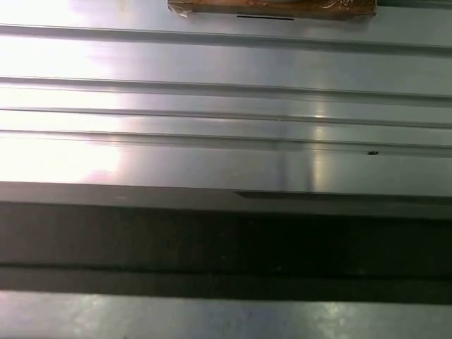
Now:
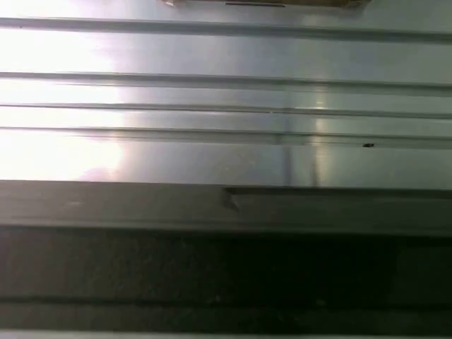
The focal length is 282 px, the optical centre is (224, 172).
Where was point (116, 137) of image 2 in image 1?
[117, 141]
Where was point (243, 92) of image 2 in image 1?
[244, 100]
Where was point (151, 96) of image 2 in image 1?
[152, 102]
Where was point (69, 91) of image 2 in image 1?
[71, 95]
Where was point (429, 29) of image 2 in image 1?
[431, 43]
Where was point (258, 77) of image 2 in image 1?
[260, 86]
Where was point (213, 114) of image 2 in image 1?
[214, 122]
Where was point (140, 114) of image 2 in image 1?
[140, 119]
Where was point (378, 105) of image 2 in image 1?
[379, 117]
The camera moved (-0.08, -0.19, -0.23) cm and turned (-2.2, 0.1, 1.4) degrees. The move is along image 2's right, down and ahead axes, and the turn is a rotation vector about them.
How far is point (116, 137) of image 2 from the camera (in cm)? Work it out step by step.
In image 1: (117, 141)
Lens distortion: small
Without the rotation = (117, 141) rotated by (2.2, -0.1, -1.4) degrees = (115, 133)
Disparity in y = 133 - 137 = -4 px, too small to triangulate
Depth ~ 21.0 cm
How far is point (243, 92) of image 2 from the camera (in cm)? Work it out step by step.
In image 1: (244, 100)
Lens distortion: small
Without the rotation = (244, 100) rotated by (2.2, -0.1, -1.4) degrees = (242, 88)
Disparity in y = 88 - 92 = -4 px, too small to triangulate
Depth ~ 20.8 cm
